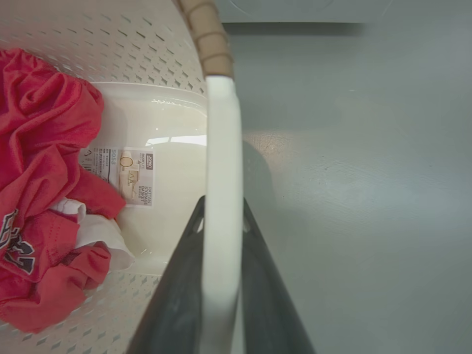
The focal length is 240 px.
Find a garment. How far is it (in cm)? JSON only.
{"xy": [9, 187], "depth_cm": 16.1}
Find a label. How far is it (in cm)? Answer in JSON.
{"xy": [127, 174], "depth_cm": 24.0}
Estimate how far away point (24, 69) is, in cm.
17.6
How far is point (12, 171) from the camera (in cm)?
17.0
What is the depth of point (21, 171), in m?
0.171
